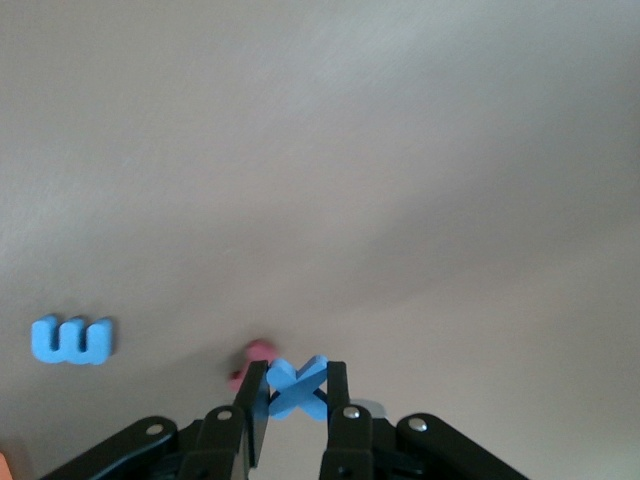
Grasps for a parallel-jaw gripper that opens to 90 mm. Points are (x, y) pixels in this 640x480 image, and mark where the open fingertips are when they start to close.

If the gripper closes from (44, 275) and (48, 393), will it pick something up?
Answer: Yes

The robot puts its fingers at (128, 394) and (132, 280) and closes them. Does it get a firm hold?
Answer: No

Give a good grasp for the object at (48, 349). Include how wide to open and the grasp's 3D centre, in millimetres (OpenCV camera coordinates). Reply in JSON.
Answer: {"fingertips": [[76, 298], [76, 375]], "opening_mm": 46, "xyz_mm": [-136, 53, 211]}

